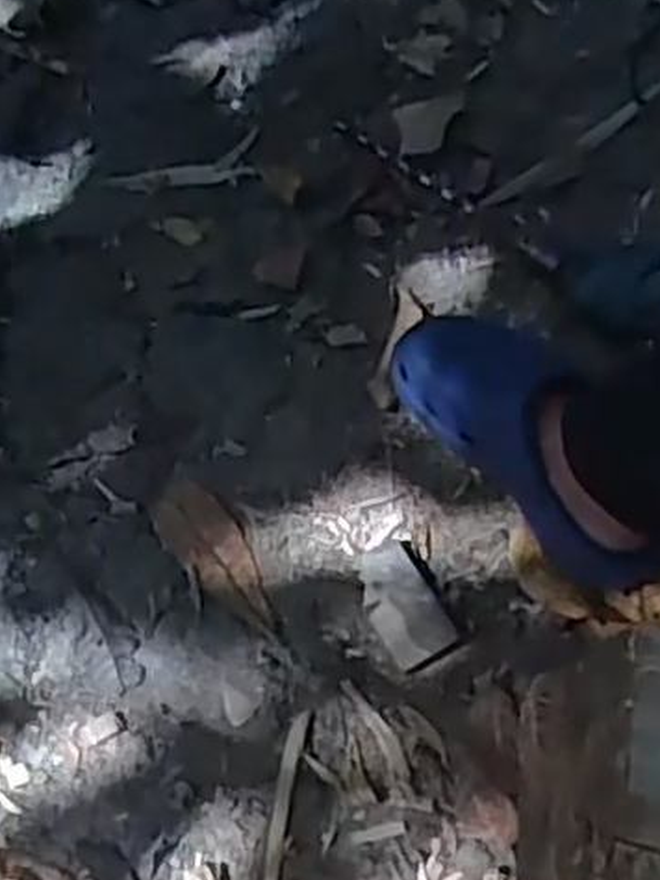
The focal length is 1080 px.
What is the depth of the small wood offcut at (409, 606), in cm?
82.1
